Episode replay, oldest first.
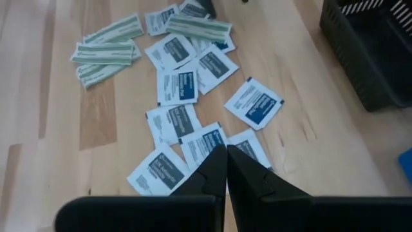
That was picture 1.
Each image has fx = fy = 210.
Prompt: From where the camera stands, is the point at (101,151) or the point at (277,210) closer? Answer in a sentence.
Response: Of the two, the point at (101,151) and the point at (277,210), the one nearest the camera is the point at (277,210).

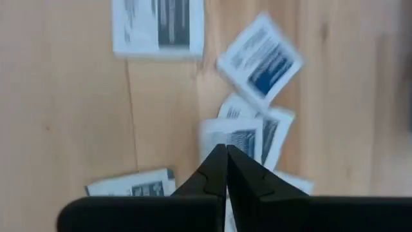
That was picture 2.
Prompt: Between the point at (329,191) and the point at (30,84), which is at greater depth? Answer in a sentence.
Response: For the point at (329,191) versus the point at (30,84), the deeper object is the point at (329,191).

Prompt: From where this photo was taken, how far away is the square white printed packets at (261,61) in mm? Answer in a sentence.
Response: The square white printed packets at (261,61) appears at a camera distance of 148 mm.

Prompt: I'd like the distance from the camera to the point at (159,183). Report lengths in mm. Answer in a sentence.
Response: The range from the camera to the point at (159,183) is 140 mm.

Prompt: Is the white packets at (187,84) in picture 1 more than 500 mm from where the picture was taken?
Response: no

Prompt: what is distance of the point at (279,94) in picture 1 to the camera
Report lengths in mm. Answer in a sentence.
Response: The distance from the camera to the point at (279,94) in picture 1 is 245 mm.

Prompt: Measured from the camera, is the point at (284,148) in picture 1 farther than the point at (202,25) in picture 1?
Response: no

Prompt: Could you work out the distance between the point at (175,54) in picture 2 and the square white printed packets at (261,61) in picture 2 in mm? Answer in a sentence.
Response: In the real scene, the point at (175,54) in picture 2 and the square white printed packets at (261,61) in picture 2 are separated by 61 mm, point to point.

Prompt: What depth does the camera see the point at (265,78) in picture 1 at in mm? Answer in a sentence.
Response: From where the picture was taken, the point at (265,78) in picture 1 is about 254 mm away.

